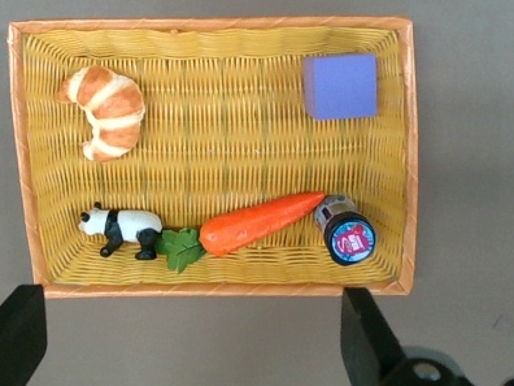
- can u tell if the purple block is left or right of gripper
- Should be right.
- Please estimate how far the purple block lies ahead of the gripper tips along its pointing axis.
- That'd be 33.3 cm.
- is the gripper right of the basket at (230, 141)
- nope
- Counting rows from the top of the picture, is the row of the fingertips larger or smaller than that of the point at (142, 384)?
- The row number is smaller for the fingertips.
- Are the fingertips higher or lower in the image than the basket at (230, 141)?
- The fingertips are lower in the image.
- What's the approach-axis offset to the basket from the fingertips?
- Around 39.7 cm forward.
